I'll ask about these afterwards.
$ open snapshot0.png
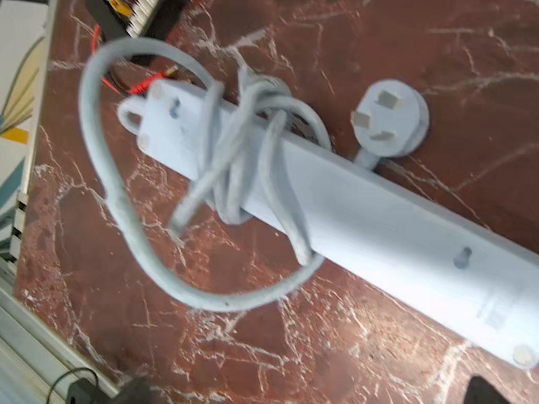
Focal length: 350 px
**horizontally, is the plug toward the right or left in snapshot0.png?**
right

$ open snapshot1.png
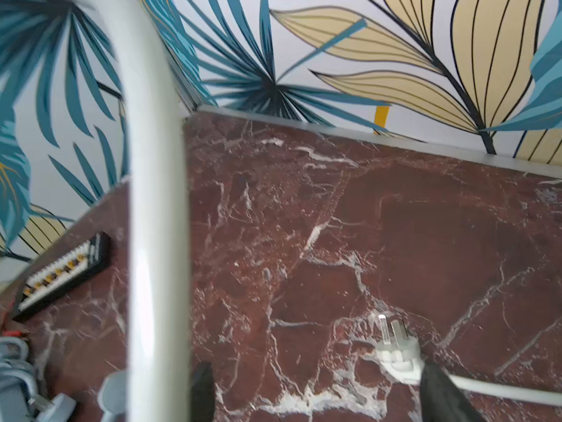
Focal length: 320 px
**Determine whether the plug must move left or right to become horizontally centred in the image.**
left

